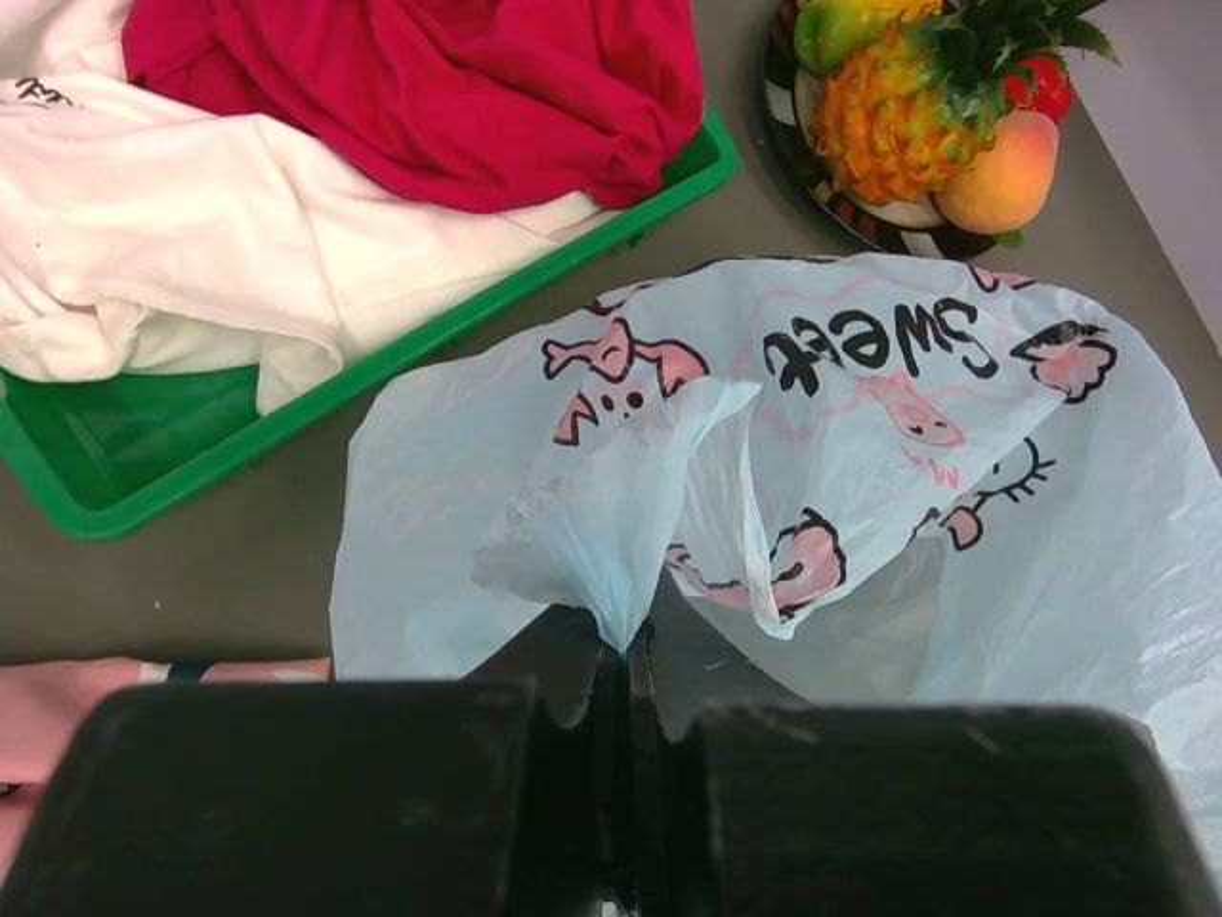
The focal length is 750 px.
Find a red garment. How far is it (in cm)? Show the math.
Location: (482, 106)
Edge pixels: (195, 106), (701, 106)
Span in pixels = 701 − 195 = 506 px
Real span ≈ 25.3 cm
Depth = focal length × real span ÷ span in pixels = 750 × 25.3 ÷ 506 = 37.5 cm
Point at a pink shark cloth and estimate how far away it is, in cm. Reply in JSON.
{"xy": [48, 698], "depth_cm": 30.2}
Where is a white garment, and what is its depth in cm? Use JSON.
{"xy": [180, 239], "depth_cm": 33.8}
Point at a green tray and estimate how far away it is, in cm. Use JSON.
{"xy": [107, 453], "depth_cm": 34.2}
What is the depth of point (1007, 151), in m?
0.461
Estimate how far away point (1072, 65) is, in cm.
62.2
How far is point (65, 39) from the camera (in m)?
0.334
